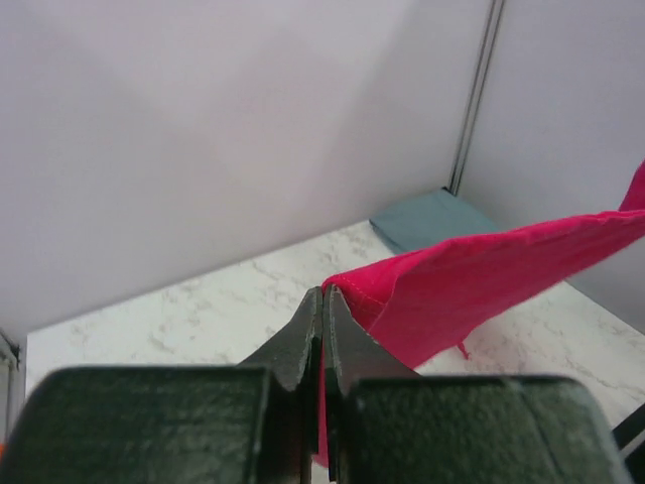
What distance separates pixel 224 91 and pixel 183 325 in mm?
471

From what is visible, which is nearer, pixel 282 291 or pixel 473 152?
pixel 282 291

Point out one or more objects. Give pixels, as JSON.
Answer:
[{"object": "red hem", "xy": [433, 292]}]

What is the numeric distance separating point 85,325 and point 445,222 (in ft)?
2.896

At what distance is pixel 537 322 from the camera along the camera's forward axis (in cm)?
83.3

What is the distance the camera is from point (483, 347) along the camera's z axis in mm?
781

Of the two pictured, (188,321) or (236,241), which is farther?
(236,241)

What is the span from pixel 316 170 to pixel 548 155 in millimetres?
565

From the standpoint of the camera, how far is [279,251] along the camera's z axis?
100.5cm

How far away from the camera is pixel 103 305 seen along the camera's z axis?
33.45 inches

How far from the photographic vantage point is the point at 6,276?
2.348 ft

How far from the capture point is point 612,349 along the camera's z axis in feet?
2.554

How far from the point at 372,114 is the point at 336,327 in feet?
3.009

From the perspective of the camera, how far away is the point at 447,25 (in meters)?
0.917

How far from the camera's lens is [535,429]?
0.100ft

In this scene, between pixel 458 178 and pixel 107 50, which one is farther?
pixel 458 178

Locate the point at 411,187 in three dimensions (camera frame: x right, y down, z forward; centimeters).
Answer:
(24.6, -16.7, 116.6)

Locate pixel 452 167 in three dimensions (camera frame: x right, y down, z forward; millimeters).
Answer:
(380, -233, 1210)
